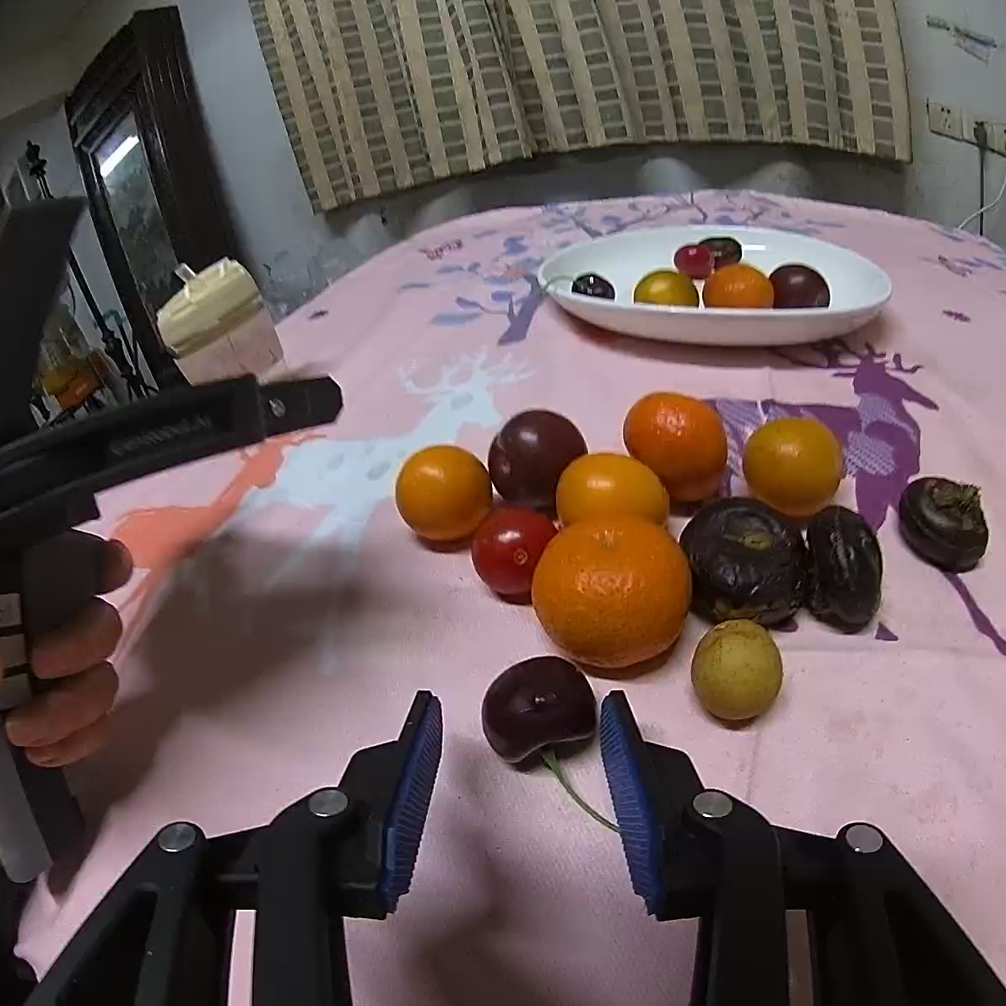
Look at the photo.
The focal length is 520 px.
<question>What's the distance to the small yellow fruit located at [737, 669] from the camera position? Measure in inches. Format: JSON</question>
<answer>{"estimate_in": 4.7}</answer>
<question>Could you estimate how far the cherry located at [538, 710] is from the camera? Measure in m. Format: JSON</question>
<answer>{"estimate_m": 0.125}</answer>
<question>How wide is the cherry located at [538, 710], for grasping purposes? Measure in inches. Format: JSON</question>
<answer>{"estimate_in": 1.2}</answer>
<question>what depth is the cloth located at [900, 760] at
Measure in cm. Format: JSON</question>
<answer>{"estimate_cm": 10.6}</answer>
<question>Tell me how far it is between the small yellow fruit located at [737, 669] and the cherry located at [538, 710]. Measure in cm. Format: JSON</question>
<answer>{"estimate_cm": 5.0}</answer>
